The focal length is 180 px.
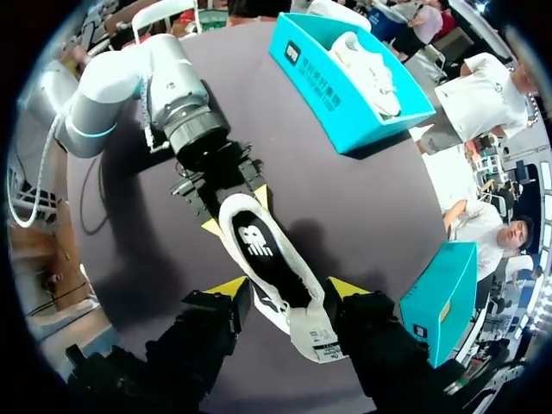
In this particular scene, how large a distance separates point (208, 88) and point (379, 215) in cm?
48.3

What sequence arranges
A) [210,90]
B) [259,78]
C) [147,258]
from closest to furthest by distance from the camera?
[147,258]
[210,90]
[259,78]

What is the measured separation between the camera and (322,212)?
340 mm

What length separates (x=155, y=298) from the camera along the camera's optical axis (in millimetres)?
242

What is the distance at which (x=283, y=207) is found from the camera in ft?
1.058

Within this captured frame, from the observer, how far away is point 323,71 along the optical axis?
0.264 meters

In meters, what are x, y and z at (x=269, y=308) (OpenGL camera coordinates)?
(-0.029, -0.150, -0.253)

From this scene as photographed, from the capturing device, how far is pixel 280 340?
0.964 feet

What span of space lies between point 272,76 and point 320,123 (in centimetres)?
17.2

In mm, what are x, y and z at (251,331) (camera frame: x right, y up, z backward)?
(-68, -224, -282)

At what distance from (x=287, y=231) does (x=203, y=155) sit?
0.626 feet

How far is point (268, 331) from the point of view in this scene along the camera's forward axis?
0.953 feet

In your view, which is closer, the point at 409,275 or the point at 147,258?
the point at 147,258

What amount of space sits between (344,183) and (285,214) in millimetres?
143

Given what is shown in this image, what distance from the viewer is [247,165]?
252 mm

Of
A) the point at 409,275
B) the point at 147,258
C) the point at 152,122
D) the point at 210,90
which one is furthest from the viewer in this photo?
the point at 409,275

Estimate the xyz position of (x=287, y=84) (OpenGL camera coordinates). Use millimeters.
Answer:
(-1, 302, -355)

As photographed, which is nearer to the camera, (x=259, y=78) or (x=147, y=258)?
(x=147, y=258)

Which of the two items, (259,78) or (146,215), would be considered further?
(259,78)

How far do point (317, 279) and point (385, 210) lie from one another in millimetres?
223

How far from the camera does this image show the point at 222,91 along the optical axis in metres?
0.314

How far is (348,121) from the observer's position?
11.47 inches

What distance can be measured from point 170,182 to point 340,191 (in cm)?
32.7
